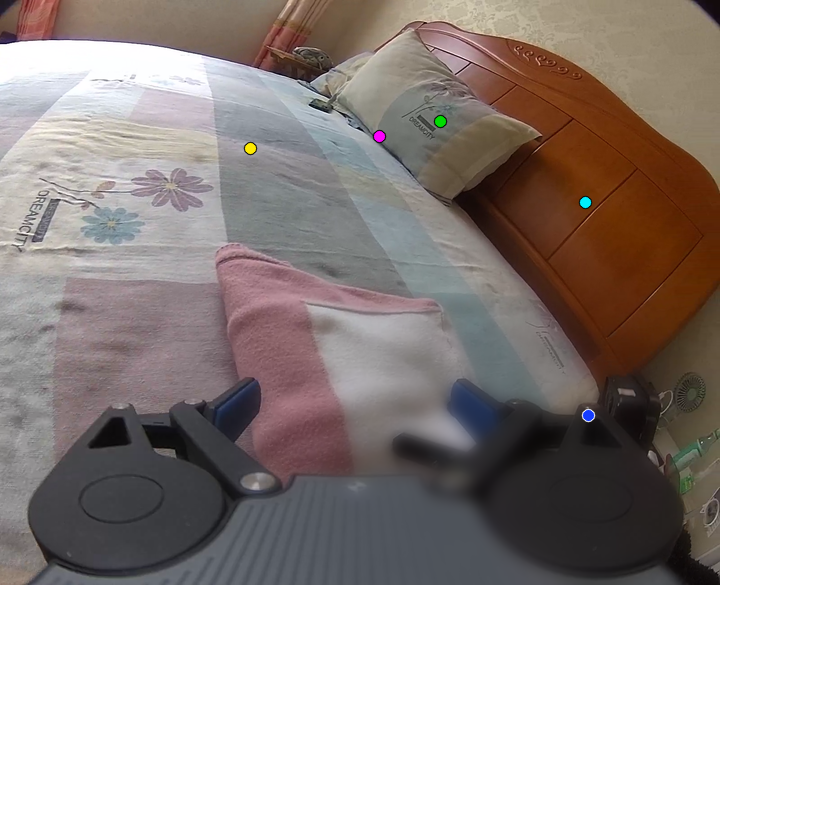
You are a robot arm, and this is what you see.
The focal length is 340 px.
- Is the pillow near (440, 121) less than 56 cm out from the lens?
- no
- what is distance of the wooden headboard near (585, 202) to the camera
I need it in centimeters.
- approx. 73.5 cm
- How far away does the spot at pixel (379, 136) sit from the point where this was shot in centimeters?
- approx. 96.9 cm
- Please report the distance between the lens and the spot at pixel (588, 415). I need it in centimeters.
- approx. 8.6 cm
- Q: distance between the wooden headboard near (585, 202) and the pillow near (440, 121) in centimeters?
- approx. 45.8 cm
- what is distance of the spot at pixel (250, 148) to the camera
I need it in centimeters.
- approx. 54.0 cm
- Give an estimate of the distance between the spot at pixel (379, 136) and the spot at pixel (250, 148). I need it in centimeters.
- approx. 56.0 cm
